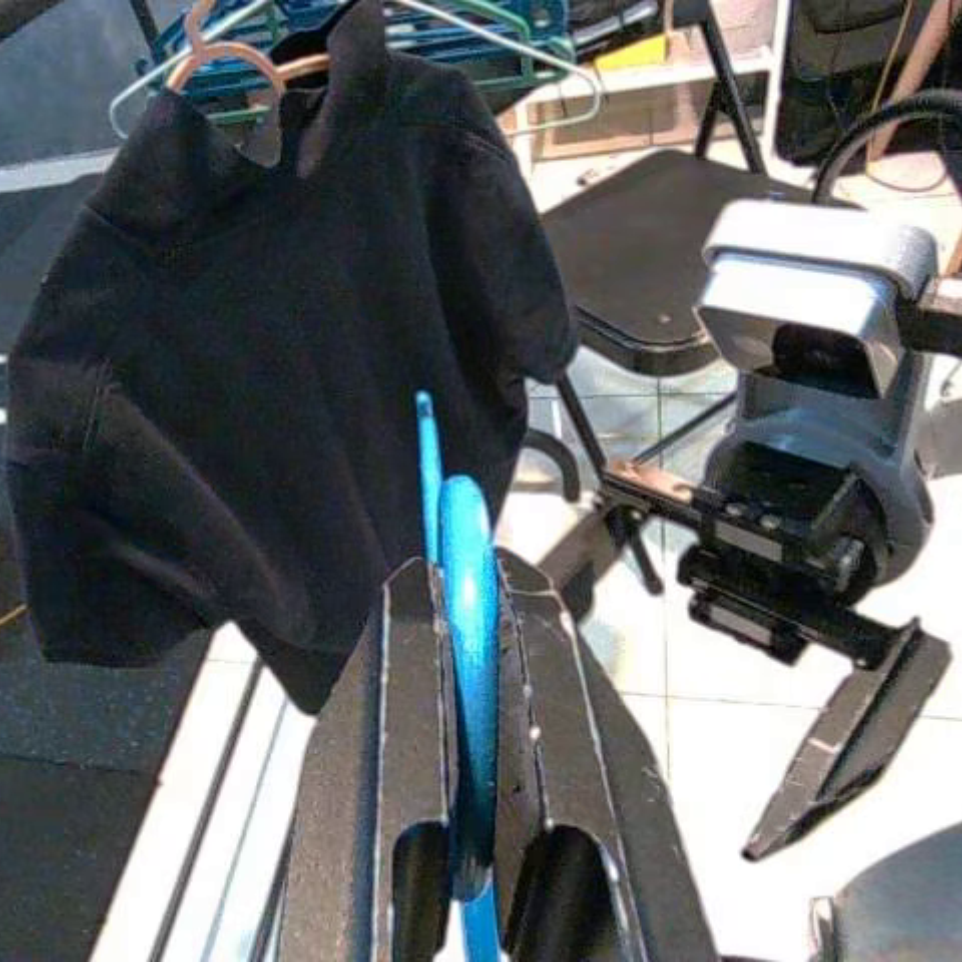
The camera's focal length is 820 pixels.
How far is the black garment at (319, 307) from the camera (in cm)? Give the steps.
Real span ≈ 44.7 cm
Edge pixels: (121, 664), (451, 70)
Apparent span = √((451 − 121)² + (664 − 70)²) = 680 px
Distance from the camera = focal length × real span ÷ apparent span = 820 × 44.7 ÷ 680 = 53.9 cm
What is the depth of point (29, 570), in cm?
48.8
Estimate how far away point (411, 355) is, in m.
0.63
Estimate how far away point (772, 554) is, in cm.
22.1
